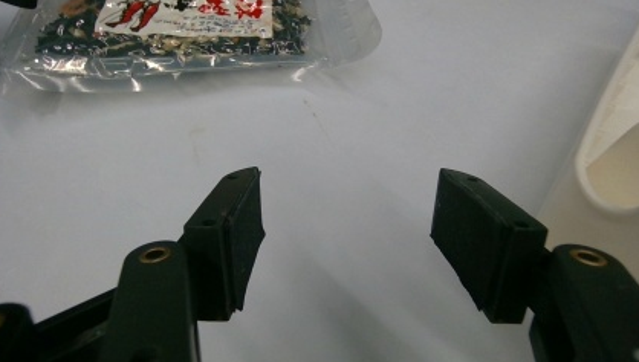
Checking: how far is the bag at (187, 26) from my camera right now? Tell me briefly. Answer: Somewhere near 231 millimeters.
If I'm looking through this camera, how far away is the surface at (404, 122)? Tell me briefly. Answer: Its depth is about 204 millimeters.
Estimate how far from the lens the surface at (283, 98) is. Tell me briefly. Answer: 219 millimeters or so.
closest to cam between the surface at (393, 248) and the surface at (176, 55)? Tell me briefly. Answer: The nearer one is the surface at (393, 248).
how far away is the surface at (549, 55) from the camera in this shot
Tell me briefly. Answer: Around 241 millimeters.
Distance, the bag at (187, 26) to the surface at (176, 55)? Tell me briefly. Answer: About 31 millimeters.
Quick one: depth of the surface at (43, 69)? Tell me briefly. Answer: Roughly 200 millimeters from the viewpoint.
Camera-to-surface at (626, 252) range? Tell me briefly. Answer: Roughly 106 millimeters.
